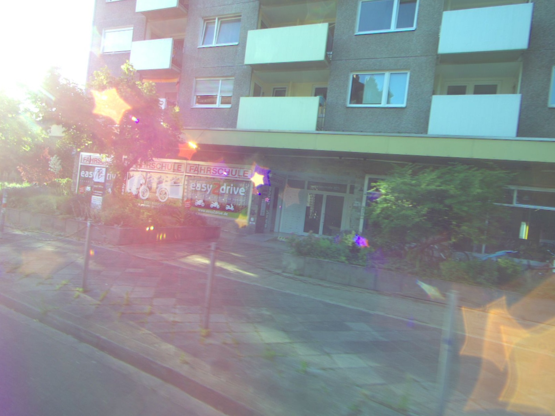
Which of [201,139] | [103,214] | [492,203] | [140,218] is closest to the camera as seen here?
[492,203]

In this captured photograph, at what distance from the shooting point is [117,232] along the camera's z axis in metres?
8.71

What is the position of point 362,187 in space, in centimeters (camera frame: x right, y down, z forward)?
(322, -74, 1286)

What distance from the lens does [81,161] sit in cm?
1953

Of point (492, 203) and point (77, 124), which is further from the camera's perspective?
point (77, 124)

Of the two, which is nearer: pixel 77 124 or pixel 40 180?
pixel 77 124

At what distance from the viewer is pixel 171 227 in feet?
35.3

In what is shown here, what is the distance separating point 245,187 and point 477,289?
10762 millimetres

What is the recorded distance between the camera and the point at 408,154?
35.8 feet

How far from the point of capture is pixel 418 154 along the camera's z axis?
1077 cm

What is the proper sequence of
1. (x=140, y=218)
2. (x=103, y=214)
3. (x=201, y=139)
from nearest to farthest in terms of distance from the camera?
(x=103, y=214)
(x=140, y=218)
(x=201, y=139)

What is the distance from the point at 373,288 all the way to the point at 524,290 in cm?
256

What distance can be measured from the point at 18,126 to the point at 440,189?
32.3 metres

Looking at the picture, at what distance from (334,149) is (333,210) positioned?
476 cm

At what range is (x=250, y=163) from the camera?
590 inches

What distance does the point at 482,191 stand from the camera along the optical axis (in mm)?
6423

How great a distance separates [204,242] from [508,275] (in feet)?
27.2

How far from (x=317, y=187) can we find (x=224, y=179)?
446cm

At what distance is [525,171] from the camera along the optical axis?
10685 mm

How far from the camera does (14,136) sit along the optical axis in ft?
103

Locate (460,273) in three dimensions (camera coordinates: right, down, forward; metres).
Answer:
(3.37, 1.15, 6.11)

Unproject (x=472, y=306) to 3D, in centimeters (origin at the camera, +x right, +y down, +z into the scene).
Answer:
(347, 169, 589)
